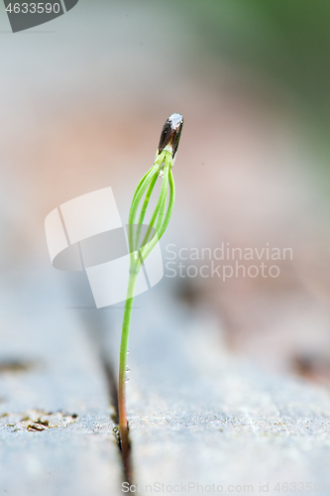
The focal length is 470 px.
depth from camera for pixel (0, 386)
6.2 cm, roughly.
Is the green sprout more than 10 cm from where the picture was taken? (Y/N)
N
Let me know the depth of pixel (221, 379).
It's 7.1 cm away.
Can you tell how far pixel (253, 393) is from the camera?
Approximately 6.8 cm.
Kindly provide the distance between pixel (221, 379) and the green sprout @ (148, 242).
Best guess: 2.6 cm.
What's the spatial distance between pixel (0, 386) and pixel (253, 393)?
The distance is about 3.5 cm.
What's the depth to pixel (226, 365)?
Maybe 7.4 cm.
